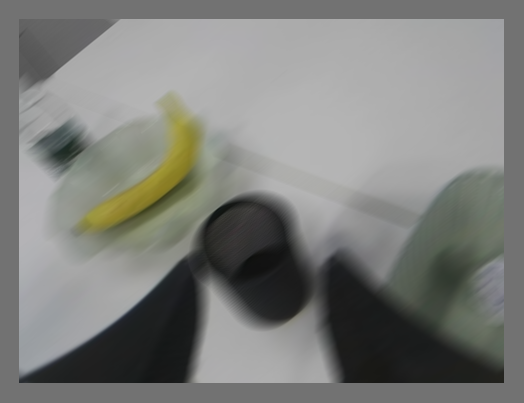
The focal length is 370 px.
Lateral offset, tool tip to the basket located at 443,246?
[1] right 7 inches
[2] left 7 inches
1

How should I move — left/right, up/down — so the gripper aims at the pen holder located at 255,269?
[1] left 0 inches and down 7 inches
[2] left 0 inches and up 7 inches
1

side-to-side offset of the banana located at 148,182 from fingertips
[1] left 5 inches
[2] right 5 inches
1

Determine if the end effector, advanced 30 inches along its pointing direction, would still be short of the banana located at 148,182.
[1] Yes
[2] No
2

